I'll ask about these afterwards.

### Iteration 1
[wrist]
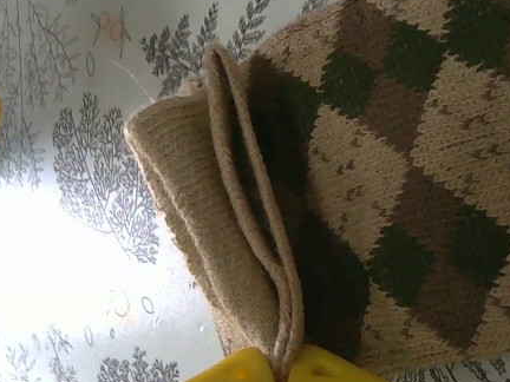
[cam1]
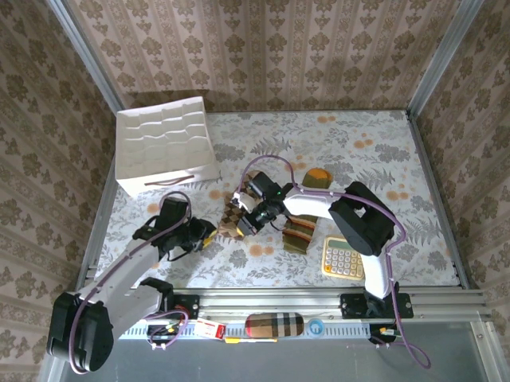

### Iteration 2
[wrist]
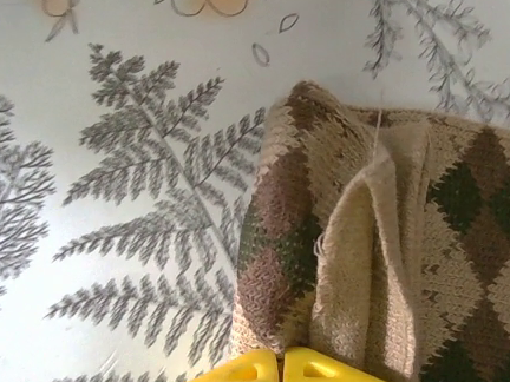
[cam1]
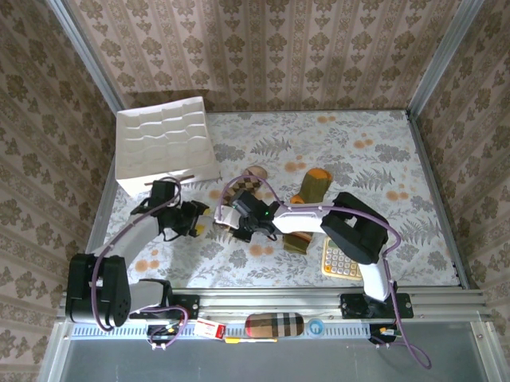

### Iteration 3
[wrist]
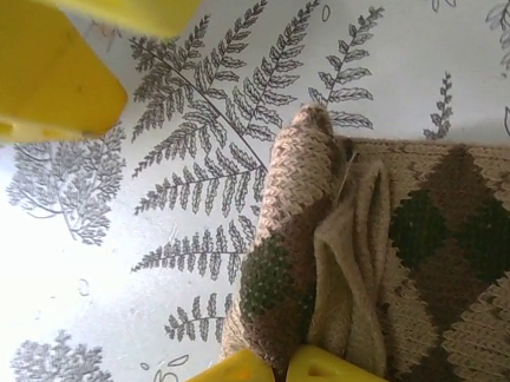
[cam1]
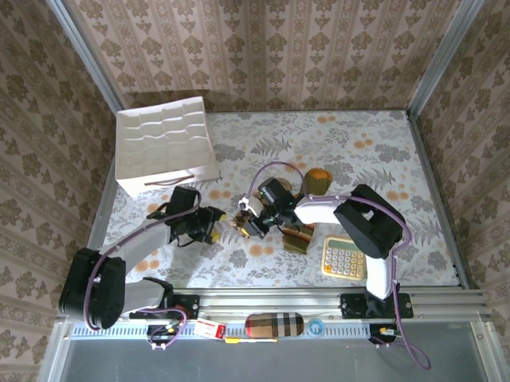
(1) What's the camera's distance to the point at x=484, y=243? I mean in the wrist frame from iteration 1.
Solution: 85 millimeters
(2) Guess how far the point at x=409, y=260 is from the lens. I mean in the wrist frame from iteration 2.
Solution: 100 millimeters
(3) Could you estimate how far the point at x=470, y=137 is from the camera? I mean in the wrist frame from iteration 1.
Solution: 86 millimeters
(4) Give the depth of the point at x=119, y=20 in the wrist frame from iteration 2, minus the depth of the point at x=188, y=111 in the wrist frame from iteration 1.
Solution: 24 millimeters
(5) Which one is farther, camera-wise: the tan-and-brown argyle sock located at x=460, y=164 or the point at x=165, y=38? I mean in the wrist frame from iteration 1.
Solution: the point at x=165, y=38
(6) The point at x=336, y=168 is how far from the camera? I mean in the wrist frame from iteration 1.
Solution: 102 millimeters
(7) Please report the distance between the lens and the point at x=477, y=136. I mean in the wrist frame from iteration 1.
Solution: 86 millimeters
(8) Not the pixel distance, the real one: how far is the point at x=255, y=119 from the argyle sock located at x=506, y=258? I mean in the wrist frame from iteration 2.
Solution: 69 millimeters
